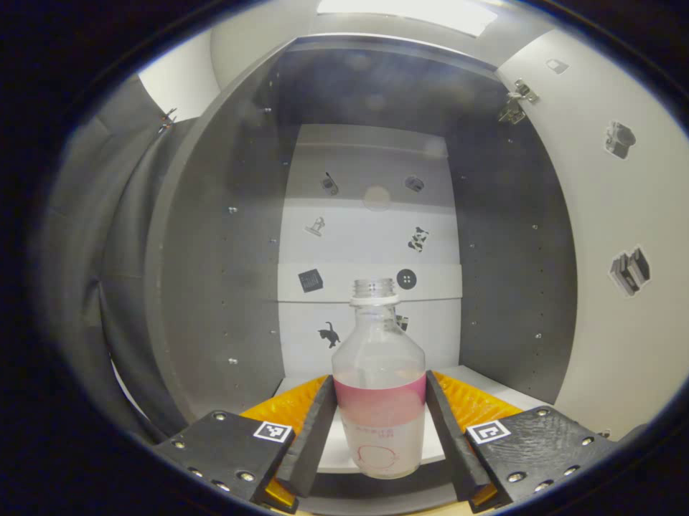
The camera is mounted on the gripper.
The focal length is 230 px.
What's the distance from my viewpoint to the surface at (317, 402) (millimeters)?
101 mm
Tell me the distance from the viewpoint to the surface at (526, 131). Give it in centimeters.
21.2 cm
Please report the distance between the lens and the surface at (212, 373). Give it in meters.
0.153 m
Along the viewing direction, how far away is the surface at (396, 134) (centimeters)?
50.8 cm
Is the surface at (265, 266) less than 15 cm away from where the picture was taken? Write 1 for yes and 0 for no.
0
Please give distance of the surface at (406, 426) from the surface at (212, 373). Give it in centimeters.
16.2 cm
